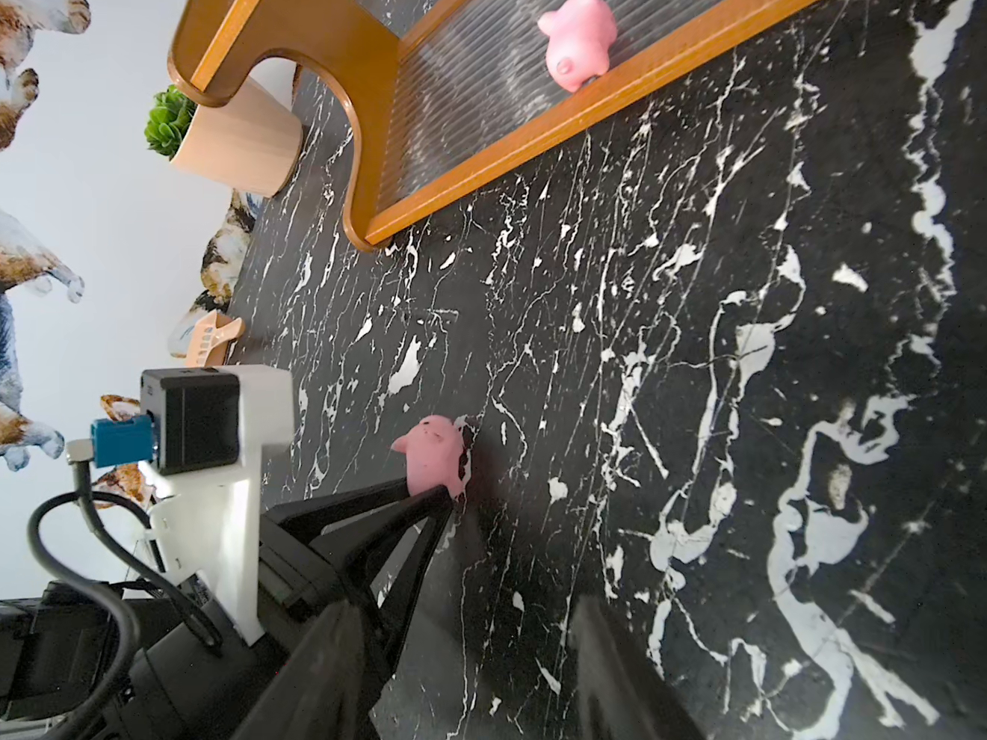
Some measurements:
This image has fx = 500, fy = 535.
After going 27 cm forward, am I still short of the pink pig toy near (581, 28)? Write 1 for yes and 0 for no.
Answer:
0
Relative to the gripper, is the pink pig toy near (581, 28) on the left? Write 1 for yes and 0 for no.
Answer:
0
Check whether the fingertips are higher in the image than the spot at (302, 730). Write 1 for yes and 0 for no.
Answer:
1
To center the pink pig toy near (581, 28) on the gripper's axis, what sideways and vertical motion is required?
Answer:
right 5.2 cm, up 10.6 cm
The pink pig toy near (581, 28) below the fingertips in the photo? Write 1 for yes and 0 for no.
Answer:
0
